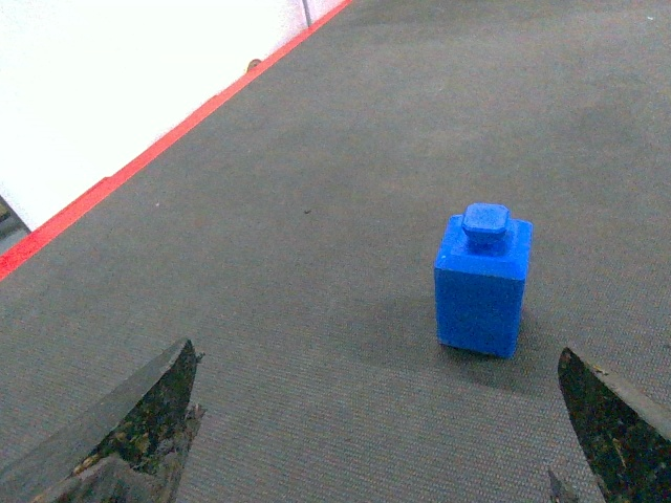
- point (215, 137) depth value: 599 millimeters
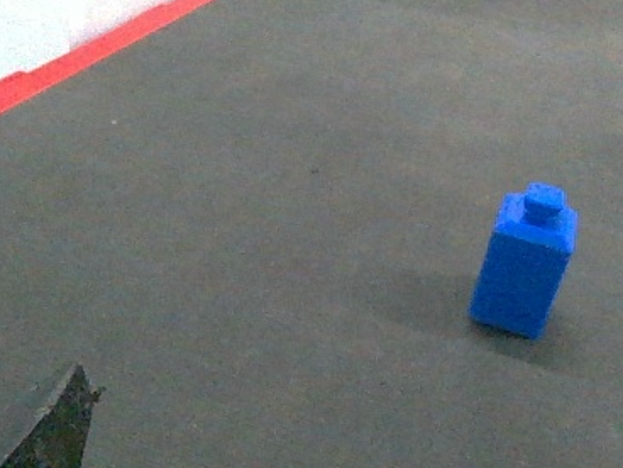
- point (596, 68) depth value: 858 millimeters
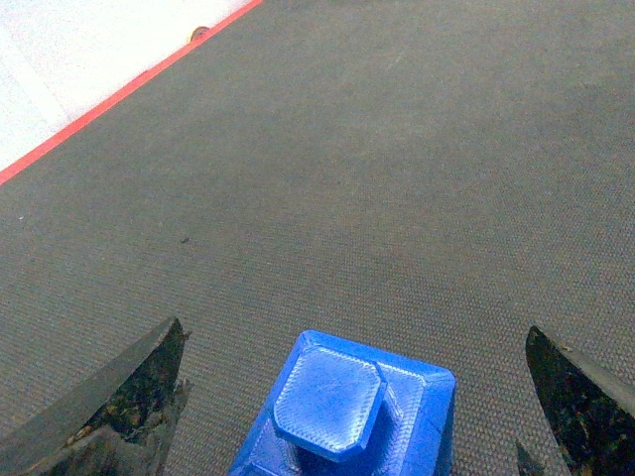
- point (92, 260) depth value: 292 millimeters
